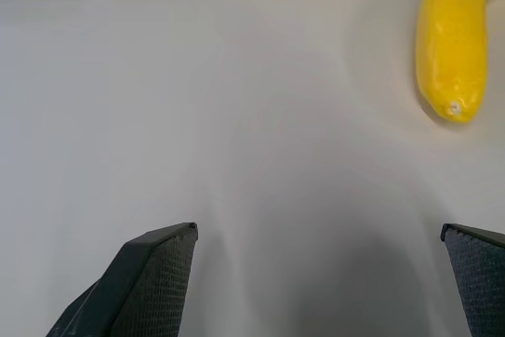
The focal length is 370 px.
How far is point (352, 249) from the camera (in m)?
0.115
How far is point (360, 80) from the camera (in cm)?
15.8
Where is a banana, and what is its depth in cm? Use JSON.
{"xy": [451, 36], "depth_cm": 14.0}
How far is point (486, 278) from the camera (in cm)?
7.9
